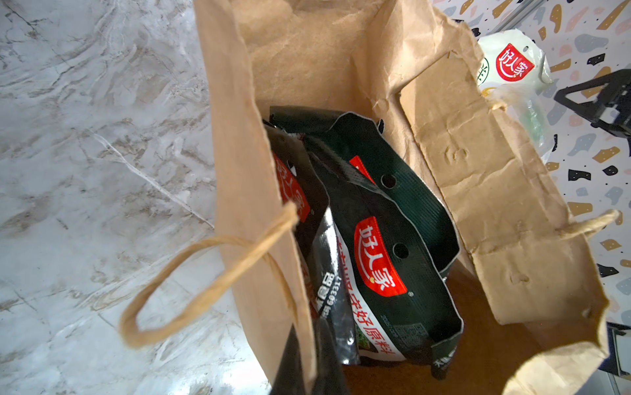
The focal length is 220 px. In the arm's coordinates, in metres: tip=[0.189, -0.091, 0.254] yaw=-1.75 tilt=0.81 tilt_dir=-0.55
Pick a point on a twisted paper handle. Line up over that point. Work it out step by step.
Twisted paper handle: pixel (136, 338)
Spot straight below the gripper: (251, 290)
Offset right in the picture ≈ -0.127 m
Offset up in the picture ≈ -0.045 m
Picture right, in the arm's axes = (cos(yaw), sin(yaw)) = (cos(-1.75), sin(-1.75)) = (-0.178, -0.984)
Picture up, in the arm's axes = (-sin(yaw), cos(yaw)) = (0.984, -0.178)
Move = offset right × picture right + offset up × picture up = -0.127 × (-0.178, -0.984) + (-0.045) × (0.984, -0.178) = (-0.022, 0.133) m
Goal = tip + move = (0.189, -0.091) + (-0.022, 0.133) = (0.167, 0.042) m
Length of the move = √((-0.022)² + 0.133²) = 0.135 m
Lined up before moving (within 0.02 m)? 0.135 ≥ 0.02, so no
